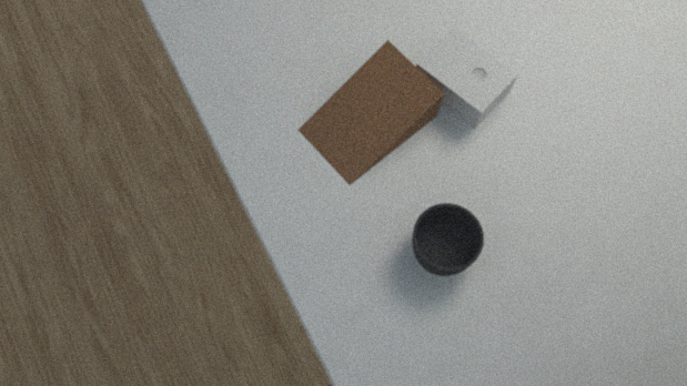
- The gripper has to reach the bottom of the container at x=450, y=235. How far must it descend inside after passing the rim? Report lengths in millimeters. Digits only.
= 39
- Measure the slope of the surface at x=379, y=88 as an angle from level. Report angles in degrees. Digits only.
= 21
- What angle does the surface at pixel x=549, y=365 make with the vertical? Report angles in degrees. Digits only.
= 90
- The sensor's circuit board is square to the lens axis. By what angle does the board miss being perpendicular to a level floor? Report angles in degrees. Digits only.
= 68
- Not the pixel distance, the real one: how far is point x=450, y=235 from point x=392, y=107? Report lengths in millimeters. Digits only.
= 186
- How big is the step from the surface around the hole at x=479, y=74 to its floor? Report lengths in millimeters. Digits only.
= 4
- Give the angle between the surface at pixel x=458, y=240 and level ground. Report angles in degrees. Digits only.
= 0
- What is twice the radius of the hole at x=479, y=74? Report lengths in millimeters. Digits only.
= 20
